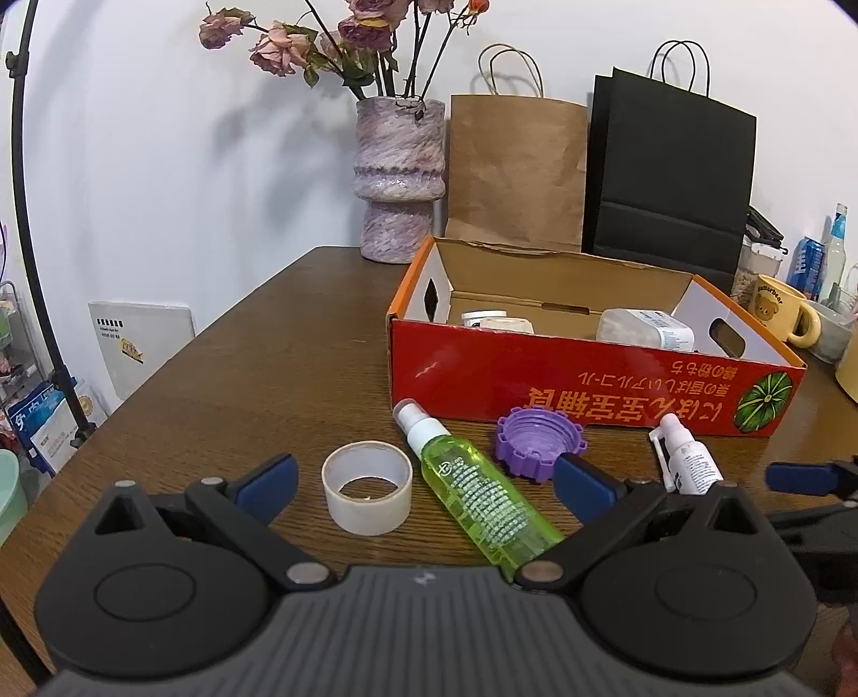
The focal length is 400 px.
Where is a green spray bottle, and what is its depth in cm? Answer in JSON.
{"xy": [483, 502], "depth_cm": 16.8}
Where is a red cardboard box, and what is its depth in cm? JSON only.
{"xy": [740, 378], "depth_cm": 21.8}
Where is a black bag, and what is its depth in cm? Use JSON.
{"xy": [668, 153], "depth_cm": 42.7}
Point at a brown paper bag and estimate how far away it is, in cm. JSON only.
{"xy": [516, 151], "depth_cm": 50.8}
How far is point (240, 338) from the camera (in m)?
0.353
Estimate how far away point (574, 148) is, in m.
0.492
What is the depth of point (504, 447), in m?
0.215
